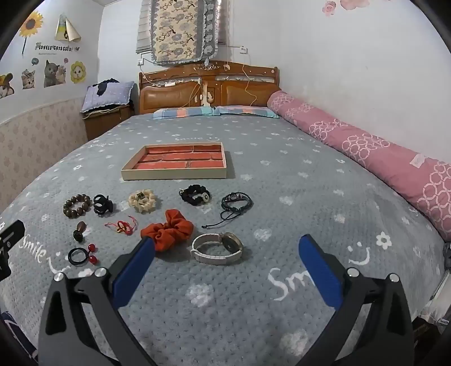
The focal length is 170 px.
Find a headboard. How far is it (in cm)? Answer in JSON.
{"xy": [190, 84], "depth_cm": 176.4}
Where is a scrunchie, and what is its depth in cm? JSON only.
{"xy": [177, 229], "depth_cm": 27.7}
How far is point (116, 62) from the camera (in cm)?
153.7
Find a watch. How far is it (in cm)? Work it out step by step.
Position in the image: (227, 239)
Edges: (190, 250), (243, 248)
Span in the image = √((243 − 190)² + (250 − 248)²) = 53 px
Physical span ≈ 7.9 cm
Distance from the camera = focal length × physical span ÷ span in the image = 170 × 7.9 ÷ 53 = 25.3 cm
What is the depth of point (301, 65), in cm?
128.7
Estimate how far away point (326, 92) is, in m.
1.036
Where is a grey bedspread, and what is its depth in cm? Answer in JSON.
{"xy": [259, 310], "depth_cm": 17.5}
